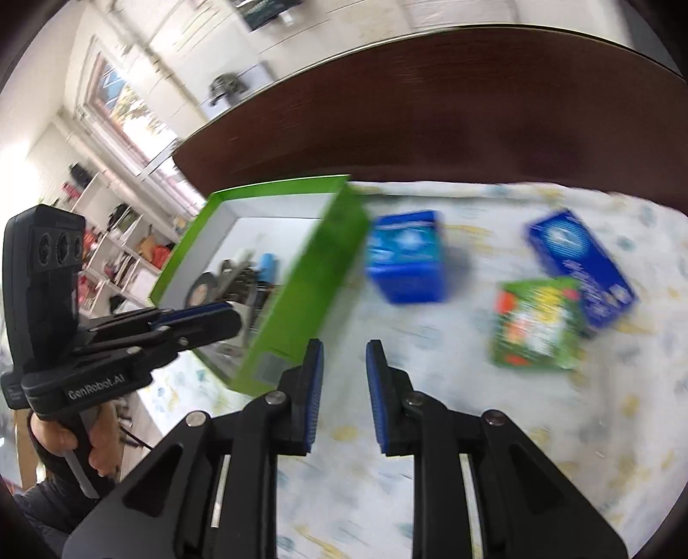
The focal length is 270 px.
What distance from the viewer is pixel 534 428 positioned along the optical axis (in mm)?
121

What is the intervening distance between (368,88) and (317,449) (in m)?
0.29

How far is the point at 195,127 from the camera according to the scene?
0.88 meters

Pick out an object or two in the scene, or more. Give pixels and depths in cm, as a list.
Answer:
- green box (538, 323): 13.4 cm

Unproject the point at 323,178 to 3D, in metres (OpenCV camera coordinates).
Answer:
(-0.021, -0.096, 0.234)

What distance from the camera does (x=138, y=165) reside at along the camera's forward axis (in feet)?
4.55

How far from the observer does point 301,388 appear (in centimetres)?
8.2

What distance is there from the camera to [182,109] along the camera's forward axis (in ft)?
2.59

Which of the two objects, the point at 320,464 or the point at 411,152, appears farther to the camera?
the point at 411,152

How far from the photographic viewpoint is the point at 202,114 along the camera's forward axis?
0.80 meters

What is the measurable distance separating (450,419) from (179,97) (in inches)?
49.30

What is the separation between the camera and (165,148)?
1113mm

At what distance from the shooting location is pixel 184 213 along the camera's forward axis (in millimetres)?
1887

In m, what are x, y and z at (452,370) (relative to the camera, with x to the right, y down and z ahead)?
(0.076, 0.063, 0.171)

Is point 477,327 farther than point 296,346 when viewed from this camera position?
No

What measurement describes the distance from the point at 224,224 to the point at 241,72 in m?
0.64

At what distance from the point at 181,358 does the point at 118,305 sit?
2.02m

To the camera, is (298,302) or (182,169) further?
(182,169)
